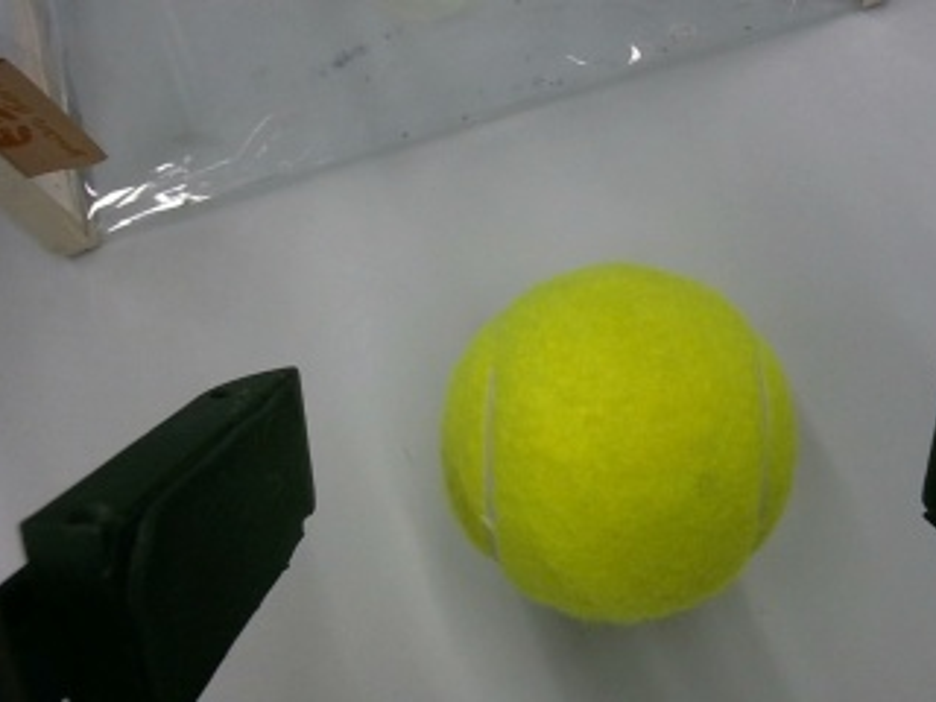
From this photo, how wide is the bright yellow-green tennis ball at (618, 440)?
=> Around 6.0 centimeters.
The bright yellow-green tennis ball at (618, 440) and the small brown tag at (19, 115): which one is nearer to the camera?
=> The bright yellow-green tennis ball.
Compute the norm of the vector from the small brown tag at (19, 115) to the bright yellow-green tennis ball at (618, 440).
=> Around 14.5 centimeters.
